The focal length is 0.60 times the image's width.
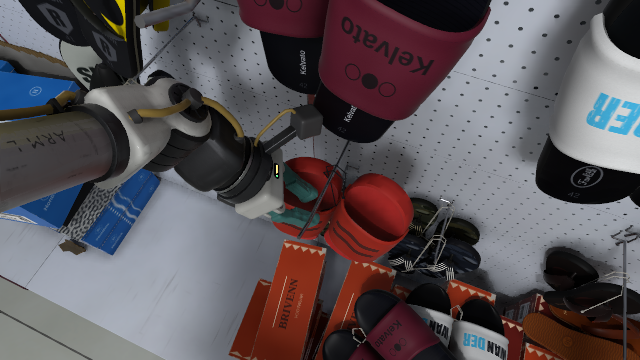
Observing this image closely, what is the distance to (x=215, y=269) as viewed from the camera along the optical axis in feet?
4.60

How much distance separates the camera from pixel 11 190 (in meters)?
0.20

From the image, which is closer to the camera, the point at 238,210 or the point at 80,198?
the point at 238,210

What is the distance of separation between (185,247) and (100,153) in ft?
4.19

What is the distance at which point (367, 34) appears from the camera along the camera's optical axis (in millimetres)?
254

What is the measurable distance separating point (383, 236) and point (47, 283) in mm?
1405

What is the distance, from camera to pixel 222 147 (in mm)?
336

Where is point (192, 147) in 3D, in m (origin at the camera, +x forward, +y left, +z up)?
(0.320, 0.105, 0.027)

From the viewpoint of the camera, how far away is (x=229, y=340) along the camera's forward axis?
129.3cm

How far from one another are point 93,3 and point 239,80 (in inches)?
15.51

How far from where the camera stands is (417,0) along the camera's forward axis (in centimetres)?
26.6

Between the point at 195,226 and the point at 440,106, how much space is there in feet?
3.76

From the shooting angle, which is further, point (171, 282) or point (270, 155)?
point (171, 282)

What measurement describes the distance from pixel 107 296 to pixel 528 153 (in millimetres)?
1391

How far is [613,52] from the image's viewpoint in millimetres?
229

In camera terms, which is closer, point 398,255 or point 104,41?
point 104,41

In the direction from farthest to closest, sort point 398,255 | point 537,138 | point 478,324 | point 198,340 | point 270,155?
point 198,340 → point 398,255 → point 478,324 → point 537,138 → point 270,155

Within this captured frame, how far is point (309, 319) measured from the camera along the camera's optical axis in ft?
2.79

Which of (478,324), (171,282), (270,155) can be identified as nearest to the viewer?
(270,155)

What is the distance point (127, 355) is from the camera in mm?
1395

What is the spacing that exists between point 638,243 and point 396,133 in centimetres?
45.9

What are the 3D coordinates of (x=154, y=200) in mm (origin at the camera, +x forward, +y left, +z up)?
(1528, 653, -81)

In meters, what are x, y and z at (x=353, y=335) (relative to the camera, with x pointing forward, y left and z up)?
(0.786, -0.068, -0.316)
